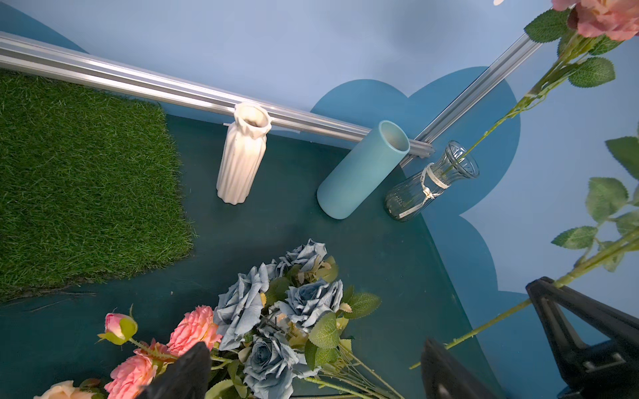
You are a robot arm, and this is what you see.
How far should the hand move laterally to line up with the pink bloom near <196, 329> (mm)? Number only. Use signs: + is right.
Answer:
-141
how much to move the arm left or right and up or down so it lines up with the stem near <322, 384>
Measure in mm. Number only. Use signs: + is right and down.
Answer:
[13, 294]
The gripper should point straight at the white ribbed vase. How far must it move in each in-plane direction (mm)? Number only. Positive means right and down.
Answer:
[-96, -30]
